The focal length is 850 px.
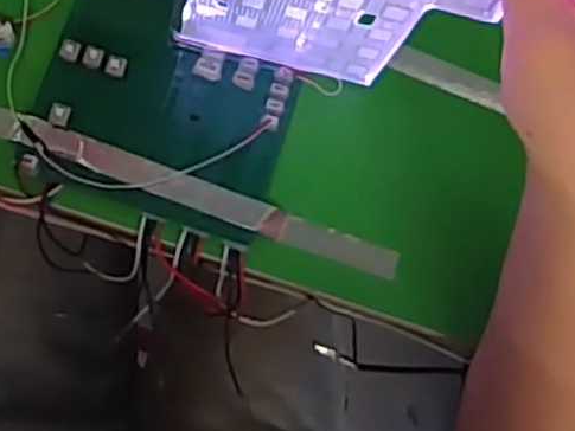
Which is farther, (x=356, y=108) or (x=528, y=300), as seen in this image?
(x=356, y=108)

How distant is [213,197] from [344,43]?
0.09 meters

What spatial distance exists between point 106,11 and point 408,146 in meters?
0.16

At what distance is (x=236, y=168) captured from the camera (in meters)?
0.41

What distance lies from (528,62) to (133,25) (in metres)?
0.19

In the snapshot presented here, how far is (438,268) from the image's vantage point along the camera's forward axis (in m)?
0.44

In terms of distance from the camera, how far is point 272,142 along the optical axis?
409mm

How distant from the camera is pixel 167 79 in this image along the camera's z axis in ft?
1.33

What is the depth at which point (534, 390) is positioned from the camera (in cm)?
37.2

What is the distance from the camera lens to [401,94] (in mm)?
428

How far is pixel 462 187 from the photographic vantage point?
43.6 cm

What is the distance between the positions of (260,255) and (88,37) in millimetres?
135

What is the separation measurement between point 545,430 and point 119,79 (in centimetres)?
23.9

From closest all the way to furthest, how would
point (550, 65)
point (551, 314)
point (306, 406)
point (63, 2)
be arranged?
point (550, 65), point (551, 314), point (63, 2), point (306, 406)

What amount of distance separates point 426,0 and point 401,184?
0.12 m

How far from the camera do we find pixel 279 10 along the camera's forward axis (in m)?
0.36

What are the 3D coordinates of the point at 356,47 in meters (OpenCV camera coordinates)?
(0.030, -0.075, 0.384)

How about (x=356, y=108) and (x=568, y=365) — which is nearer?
(x=568, y=365)

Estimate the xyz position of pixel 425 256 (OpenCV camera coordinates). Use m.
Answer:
(0.066, 0.019, 0.439)

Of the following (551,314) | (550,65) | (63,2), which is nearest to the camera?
(550,65)

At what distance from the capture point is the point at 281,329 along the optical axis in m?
0.56

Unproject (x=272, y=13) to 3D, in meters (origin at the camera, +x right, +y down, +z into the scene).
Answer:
(-0.007, -0.089, 0.369)

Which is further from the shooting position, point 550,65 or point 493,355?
point 493,355
